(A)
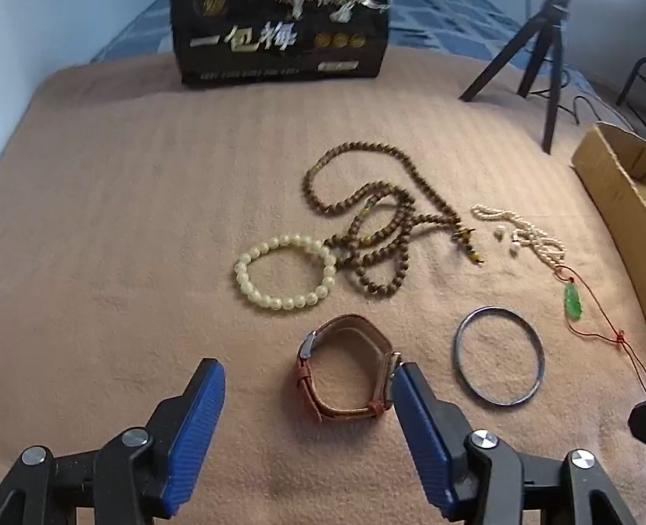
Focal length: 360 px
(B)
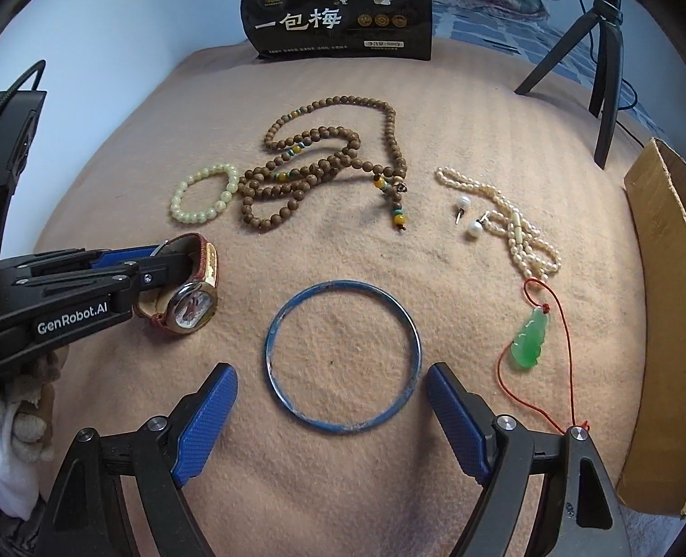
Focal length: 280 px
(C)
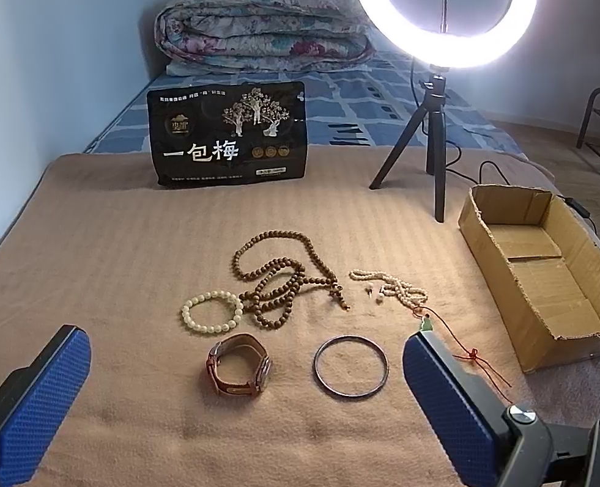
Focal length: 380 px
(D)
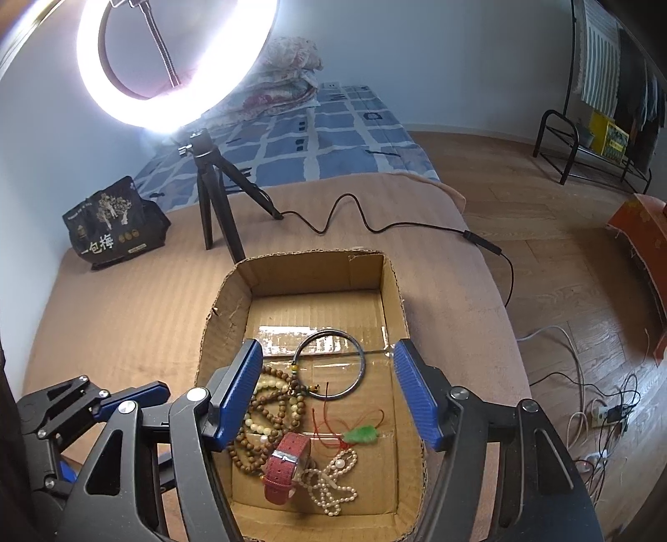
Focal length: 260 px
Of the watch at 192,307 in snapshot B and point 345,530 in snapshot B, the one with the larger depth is the watch at 192,307 in snapshot B.
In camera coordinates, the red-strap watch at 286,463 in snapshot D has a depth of 144 mm.
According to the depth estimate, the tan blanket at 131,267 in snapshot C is 426 mm from the camera.
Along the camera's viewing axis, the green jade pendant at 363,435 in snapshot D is 198 mm out.
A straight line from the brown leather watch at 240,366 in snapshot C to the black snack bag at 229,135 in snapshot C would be 347 mm long.
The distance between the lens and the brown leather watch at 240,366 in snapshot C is 337 mm.
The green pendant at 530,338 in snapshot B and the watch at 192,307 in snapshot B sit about 170 mm from each other.
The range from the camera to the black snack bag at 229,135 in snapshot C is 541 mm.
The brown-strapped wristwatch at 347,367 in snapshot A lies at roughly 202 mm from the camera.
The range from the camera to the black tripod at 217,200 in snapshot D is 278 mm.
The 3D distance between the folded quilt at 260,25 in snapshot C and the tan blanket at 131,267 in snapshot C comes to 959 mm.
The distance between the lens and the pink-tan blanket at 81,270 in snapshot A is 221 mm.
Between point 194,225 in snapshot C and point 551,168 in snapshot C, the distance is 1644 mm.
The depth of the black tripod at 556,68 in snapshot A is 305 mm.
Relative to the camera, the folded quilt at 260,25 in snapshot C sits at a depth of 1051 mm.
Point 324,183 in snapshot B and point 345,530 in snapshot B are 191 mm apart.
